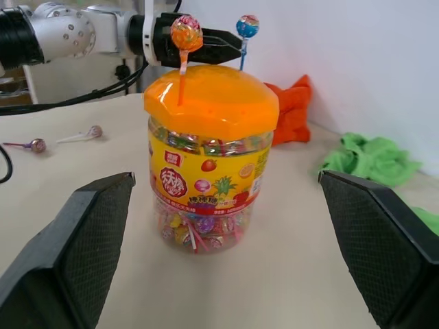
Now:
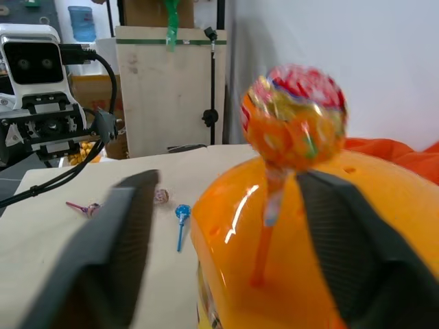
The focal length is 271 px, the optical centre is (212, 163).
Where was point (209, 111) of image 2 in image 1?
[121, 67]
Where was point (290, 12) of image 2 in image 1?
out of view
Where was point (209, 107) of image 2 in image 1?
[121, 64]
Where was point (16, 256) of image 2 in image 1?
out of view
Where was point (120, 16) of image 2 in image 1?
out of view
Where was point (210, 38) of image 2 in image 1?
out of view
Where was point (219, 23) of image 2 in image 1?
out of view
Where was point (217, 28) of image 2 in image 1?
out of view
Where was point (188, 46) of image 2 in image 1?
out of view
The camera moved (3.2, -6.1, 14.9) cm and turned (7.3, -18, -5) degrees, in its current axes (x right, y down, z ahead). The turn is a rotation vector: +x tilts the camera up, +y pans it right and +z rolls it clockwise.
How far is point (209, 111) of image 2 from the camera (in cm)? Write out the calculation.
Match in image 1: (121, 67)
Lens distortion: small
With the camera's turn undone = (121, 67) rotated by (-7.3, 18, 5) degrees = (217, 105)
Shift in x = 217 - 209 = 8 px, too small to triangulate
Estimated depth: about 107.1 cm
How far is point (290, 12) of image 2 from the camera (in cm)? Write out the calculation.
Match in image 1: out of view, so can't triangulate
Estimated depth: about 89.9 cm
